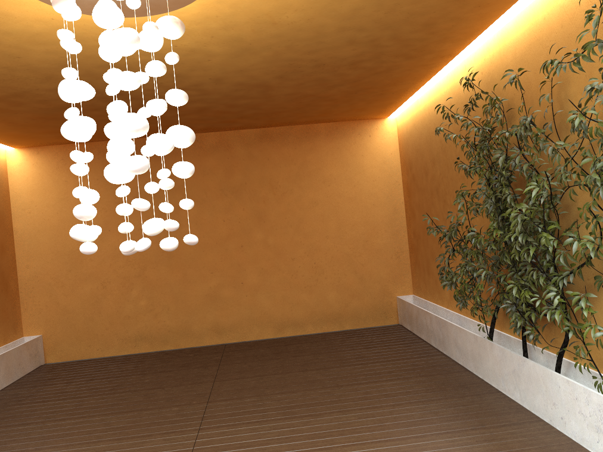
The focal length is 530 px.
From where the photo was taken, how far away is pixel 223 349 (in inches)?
278

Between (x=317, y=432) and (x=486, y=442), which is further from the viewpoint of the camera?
(x=317, y=432)

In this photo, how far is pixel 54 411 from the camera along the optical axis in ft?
16.6

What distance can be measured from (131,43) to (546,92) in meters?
2.85

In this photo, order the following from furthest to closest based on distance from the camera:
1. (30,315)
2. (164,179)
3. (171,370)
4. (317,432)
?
(30,315)
(171,370)
(317,432)
(164,179)

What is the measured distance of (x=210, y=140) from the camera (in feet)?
24.6

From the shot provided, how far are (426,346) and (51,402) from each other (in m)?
4.08

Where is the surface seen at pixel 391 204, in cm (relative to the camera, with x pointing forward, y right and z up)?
(768, 130, 31)

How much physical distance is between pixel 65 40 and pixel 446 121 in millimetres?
4213

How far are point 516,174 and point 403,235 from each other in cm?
345

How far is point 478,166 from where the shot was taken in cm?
467

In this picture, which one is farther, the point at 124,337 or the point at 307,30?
the point at 124,337

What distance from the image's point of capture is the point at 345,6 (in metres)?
3.59

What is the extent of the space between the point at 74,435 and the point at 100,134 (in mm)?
3994

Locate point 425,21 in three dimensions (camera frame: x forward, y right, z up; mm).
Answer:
(4003, 941, 1552)

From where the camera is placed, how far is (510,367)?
4182mm

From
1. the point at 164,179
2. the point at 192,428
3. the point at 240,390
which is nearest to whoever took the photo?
the point at 164,179

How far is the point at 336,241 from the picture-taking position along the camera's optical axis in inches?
300

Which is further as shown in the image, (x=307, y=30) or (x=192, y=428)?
(x=192, y=428)

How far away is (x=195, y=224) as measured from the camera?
24.5ft

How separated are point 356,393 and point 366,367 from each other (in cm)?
83

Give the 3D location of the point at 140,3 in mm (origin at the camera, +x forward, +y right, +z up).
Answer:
(2818, -860, 1185)

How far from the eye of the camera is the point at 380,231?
7668mm
